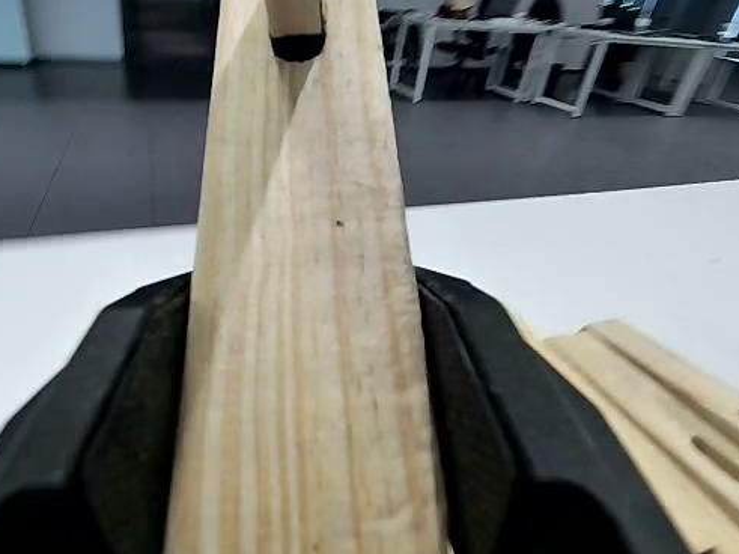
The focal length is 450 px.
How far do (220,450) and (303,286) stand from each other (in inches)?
1.15

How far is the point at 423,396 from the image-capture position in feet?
0.24

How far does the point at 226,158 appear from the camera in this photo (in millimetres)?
88

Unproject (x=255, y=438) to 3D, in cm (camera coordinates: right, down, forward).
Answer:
(-1.8, 2.5, 6.9)

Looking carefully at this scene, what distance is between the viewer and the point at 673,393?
314 mm

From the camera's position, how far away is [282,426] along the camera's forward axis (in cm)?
7.0

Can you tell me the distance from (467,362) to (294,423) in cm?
2.8

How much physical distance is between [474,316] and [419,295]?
1.3 cm

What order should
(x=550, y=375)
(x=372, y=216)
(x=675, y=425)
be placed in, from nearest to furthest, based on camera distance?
(x=550, y=375) < (x=372, y=216) < (x=675, y=425)

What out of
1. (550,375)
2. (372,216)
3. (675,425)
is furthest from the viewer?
(675,425)

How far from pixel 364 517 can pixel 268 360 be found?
1.07 inches

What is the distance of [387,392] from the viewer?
0.07 m

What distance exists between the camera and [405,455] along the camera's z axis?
0.228 ft

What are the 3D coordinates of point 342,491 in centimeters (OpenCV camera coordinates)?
(-0.4, 3.1, 6.7)

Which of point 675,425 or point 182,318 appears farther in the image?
point 675,425

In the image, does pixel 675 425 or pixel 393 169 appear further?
pixel 675 425

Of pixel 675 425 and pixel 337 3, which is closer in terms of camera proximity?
pixel 337 3

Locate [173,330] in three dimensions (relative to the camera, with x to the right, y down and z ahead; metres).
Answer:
(-0.032, 0.009, 0.073)

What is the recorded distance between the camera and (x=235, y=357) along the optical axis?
7.4cm

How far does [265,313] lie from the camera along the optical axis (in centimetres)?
7.7

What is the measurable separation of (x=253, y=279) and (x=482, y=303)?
0.04 meters

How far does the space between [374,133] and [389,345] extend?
0.142 ft

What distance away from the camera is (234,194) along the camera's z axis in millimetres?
85
